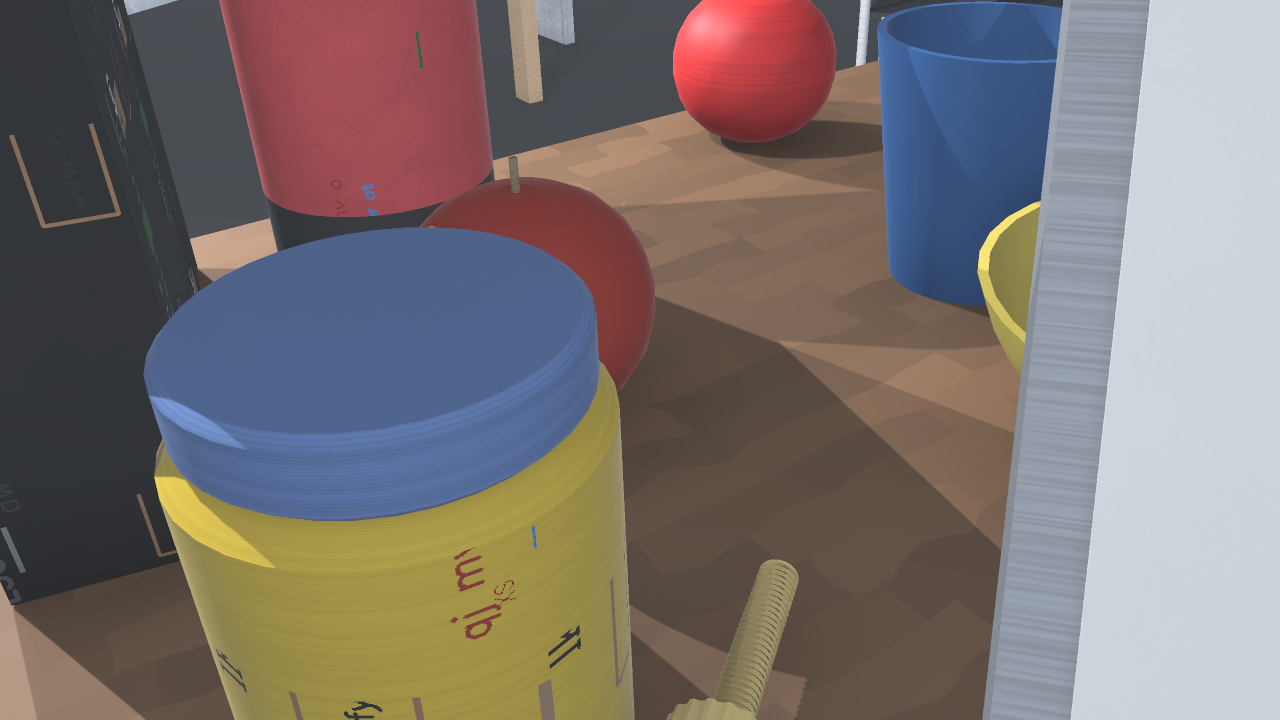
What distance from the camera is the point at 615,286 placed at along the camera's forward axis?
296mm

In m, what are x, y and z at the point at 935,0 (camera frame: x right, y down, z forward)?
(0.490, -0.596, 1.747)

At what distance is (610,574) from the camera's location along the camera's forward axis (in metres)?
0.180

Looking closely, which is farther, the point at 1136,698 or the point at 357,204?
the point at 357,204

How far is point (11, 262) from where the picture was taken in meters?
0.229

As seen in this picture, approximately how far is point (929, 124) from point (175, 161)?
240.2 cm

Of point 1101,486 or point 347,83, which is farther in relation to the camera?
point 347,83

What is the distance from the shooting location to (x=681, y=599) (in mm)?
264

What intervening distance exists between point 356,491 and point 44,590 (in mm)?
175

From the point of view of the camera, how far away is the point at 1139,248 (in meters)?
0.126

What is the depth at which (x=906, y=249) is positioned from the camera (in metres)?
0.391

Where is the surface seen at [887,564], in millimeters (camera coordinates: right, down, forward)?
(64, 53, 272)

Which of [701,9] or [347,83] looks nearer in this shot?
[347,83]

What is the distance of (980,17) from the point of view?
39.8cm

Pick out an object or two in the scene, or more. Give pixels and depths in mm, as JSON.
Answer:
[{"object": "bolt", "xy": [749, 649], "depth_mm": 227}]

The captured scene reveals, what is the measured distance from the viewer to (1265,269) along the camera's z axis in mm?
122

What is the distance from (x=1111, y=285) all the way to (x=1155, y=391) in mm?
14

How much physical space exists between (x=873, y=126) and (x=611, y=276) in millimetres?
309
